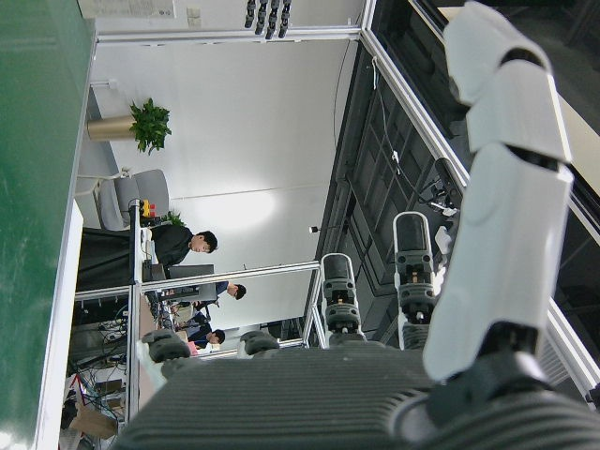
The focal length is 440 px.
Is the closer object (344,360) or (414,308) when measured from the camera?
(344,360)

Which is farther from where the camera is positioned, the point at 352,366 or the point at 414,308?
the point at 414,308

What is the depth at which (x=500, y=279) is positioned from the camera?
92 millimetres

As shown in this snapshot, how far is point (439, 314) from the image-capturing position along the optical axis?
10.0cm

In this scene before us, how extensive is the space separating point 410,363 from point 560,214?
49 mm

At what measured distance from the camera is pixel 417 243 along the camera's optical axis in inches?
9.47

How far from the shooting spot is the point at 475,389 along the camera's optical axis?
0.086 meters

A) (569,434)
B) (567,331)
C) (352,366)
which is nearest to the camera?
(569,434)

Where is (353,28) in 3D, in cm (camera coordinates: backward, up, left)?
(-161.0, 74.0, -19.4)

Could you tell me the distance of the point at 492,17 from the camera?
0.122 meters

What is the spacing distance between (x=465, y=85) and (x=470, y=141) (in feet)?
0.070

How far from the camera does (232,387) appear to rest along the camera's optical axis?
0.100m

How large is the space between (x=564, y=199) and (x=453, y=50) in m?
0.078

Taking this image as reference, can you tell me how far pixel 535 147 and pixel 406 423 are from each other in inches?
2.59

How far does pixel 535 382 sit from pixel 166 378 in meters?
0.139

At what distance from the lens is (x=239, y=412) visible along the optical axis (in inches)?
3.64

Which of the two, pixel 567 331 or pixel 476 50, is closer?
pixel 476 50

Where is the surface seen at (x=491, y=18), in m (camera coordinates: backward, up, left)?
(-0.122, 0.059, -0.054)

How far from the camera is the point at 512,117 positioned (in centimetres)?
10.0

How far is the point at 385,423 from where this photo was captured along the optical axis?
89 mm

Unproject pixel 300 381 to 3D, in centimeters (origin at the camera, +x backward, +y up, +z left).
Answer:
(-10.2, -3.6, 0.0)

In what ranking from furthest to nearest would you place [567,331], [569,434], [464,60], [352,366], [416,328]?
[567,331], [416,328], [464,60], [352,366], [569,434]

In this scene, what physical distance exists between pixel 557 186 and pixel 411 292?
0.135 metres
